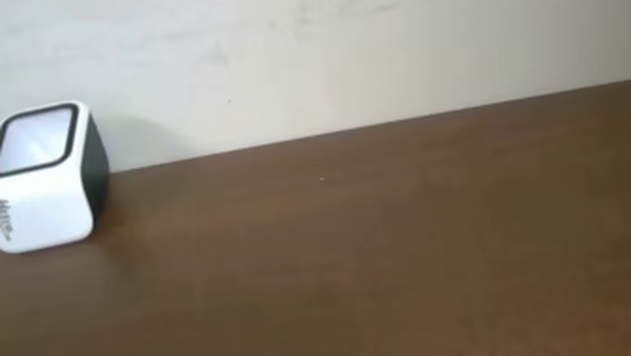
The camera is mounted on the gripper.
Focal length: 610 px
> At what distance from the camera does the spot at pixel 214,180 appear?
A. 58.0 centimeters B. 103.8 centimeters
A. 58.0 centimeters
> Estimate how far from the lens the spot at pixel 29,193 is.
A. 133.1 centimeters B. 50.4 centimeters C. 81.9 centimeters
B. 50.4 centimeters
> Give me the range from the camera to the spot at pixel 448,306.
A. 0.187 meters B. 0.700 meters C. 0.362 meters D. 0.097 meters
C. 0.362 meters
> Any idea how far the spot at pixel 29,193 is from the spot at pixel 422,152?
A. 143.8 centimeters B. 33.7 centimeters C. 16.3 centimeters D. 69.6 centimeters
B. 33.7 centimeters
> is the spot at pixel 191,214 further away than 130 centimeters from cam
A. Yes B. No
B. No
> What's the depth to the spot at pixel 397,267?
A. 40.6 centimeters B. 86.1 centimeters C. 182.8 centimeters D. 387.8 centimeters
A. 40.6 centimeters
